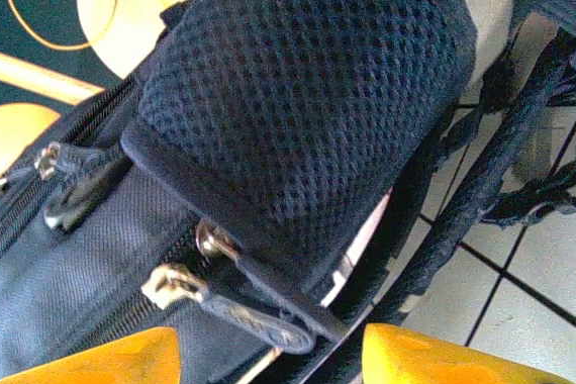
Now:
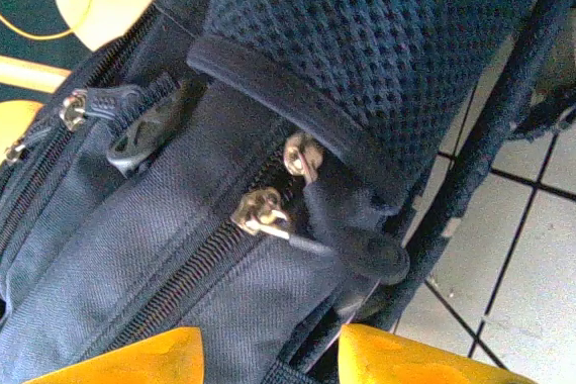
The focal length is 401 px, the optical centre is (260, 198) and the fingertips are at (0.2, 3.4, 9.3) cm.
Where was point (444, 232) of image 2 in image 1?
[401, 308]
